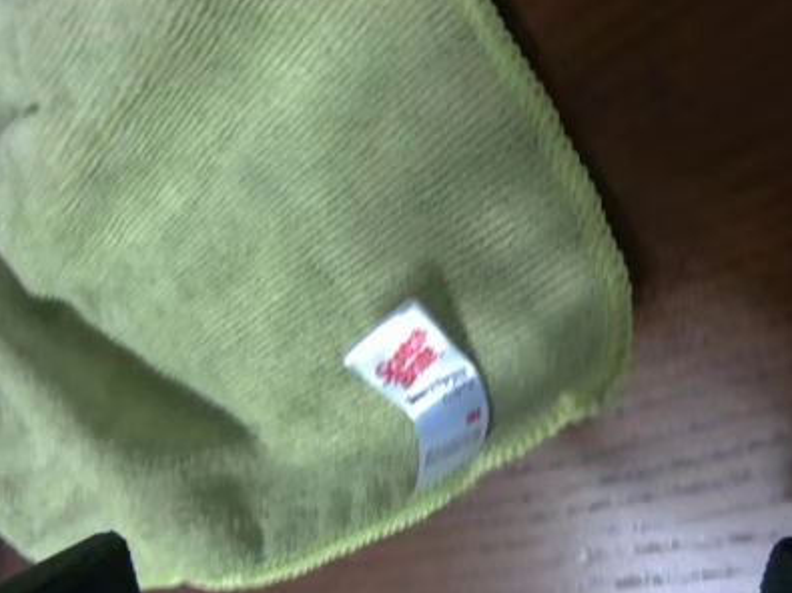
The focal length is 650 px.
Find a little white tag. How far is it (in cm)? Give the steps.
Location: (404, 359)
Edges: (385, 321), (464, 461)
Span in the image = √((464 − 385)² + (461 − 321)²) = 161 px
Actual span ≈ 3.2 cm
Depth = focal length × actual span / span in the image = 650 × 3.2 / 161 = 12.9 cm
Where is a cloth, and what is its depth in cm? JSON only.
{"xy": [155, 181], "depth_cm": 16.6}
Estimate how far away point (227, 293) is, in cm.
16.4
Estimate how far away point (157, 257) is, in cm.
17.7
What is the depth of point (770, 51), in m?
0.093
